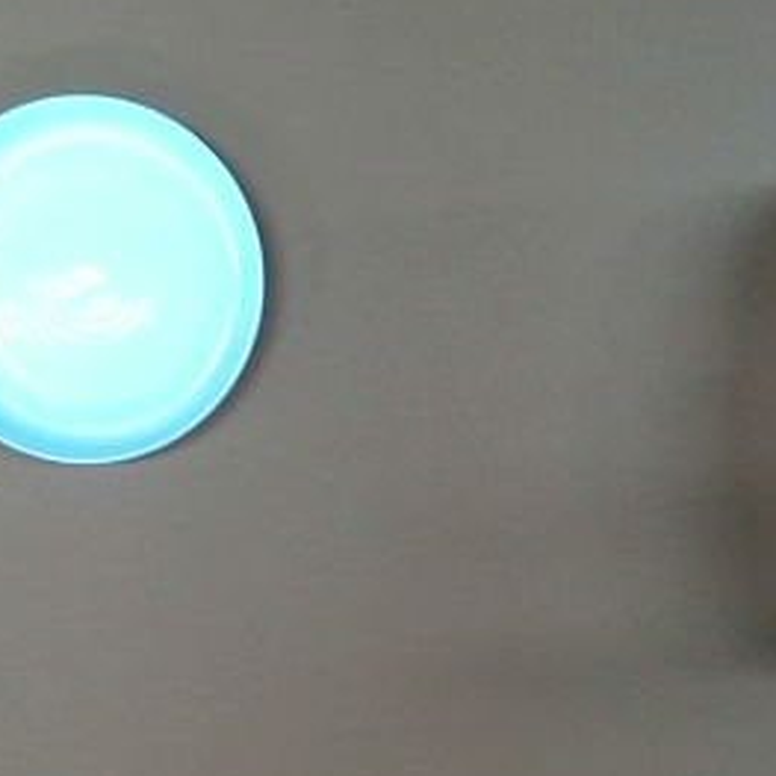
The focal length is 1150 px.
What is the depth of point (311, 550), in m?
0.62
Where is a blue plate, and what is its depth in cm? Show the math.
Position in the image: (81, 237)
Edges: (85, 95), (85, 461)
Size in the image = 461 − 95 = 366 px
True size ≈ 18.5 cm
Distance = focal length × true size ÷ size in the image = 1150 × 18.5 ÷ 366 = 58.1 cm
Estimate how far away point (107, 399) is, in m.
0.60
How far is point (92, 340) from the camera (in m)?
0.60
